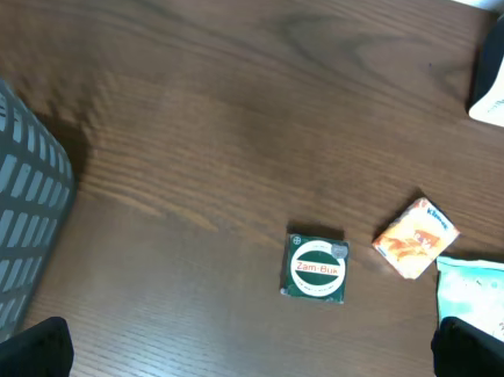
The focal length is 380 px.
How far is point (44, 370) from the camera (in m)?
0.087
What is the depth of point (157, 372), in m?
0.384
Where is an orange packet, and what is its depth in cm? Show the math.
Location: (420, 234)
Edge pixels: (391, 264), (442, 213)
Apparent size = sqrt((442 - 391)^2 + (264 - 213)^2) = 72 px
Actual size ≈ 7.5 cm
Distance = focal length * actual size / apparent size = 380 * 7.5 / 72 = 39.6 cm
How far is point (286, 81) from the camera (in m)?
0.438
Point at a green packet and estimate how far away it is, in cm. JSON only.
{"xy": [490, 291], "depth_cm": 38.5}
